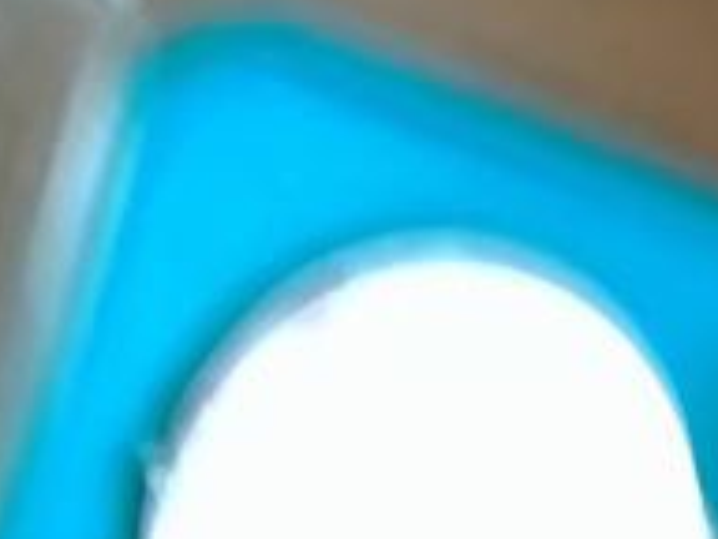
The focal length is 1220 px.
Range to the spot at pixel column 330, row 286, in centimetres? 36.5 cm
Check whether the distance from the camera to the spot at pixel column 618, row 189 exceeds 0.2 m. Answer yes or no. yes
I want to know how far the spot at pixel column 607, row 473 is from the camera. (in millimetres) 408 mm
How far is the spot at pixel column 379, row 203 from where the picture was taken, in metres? 0.380 m
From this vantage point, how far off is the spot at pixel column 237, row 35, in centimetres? 36.0 cm
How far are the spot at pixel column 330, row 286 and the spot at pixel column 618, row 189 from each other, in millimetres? 113 mm
